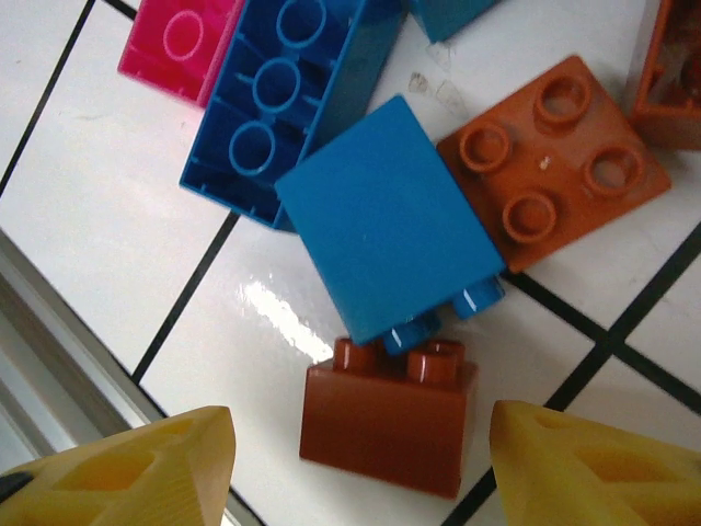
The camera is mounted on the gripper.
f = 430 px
Question: If this photo were turned upside down, which would then appear lower in it: the orange-brown brick seen at (549, 164) or the blue lego seen at (400, 247)?
A) the blue lego
B) the orange-brown brick
Answer: B

Question: In the camera's image, would moving the orange-brown brick seen at (549, 164) straight to the right head it toward the blue brick seen at (441, 19)?
A) yes
B) no
Answer: B

Question: To get the blue lego seen at (400, 247) sliding away from the orange-brown brick seen at (549, 164), which side of it do I hit, left or right, camera view?
A) left
B) right
Answer: B

Question: After img = np.flipud(img), which side of the blue brick seen at (441, 19) is the pink lego seen at (179, 41) on, left or right?
A) left
B) right
Answer: A

Question: If I slice the image with a vertical cut through the gripper, which piece, right or left, would contain the pink lego seen at (179, 41)?
A) right
B) left
Answer: B

